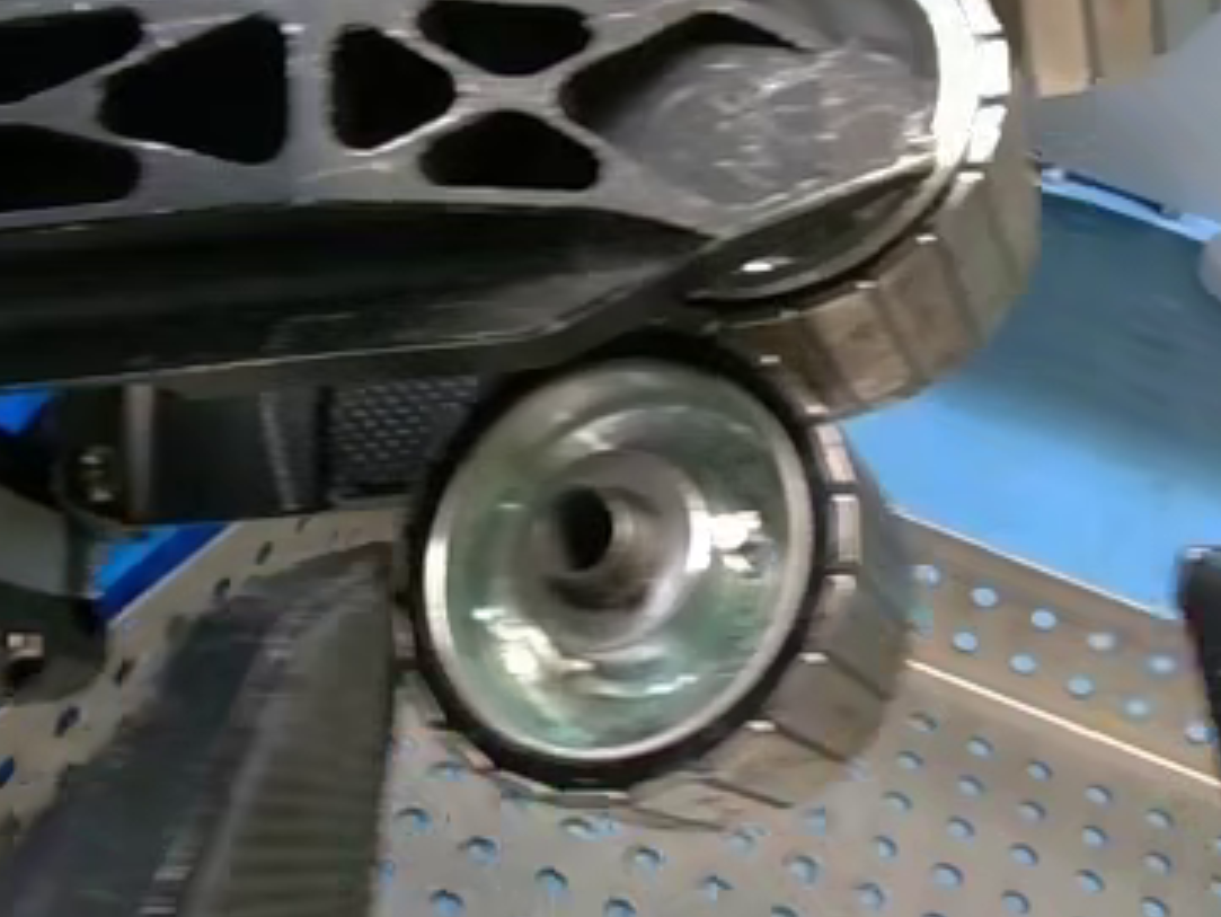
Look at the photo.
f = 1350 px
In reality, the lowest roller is 3.8 cm wide.
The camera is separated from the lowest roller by 10.1 cm.
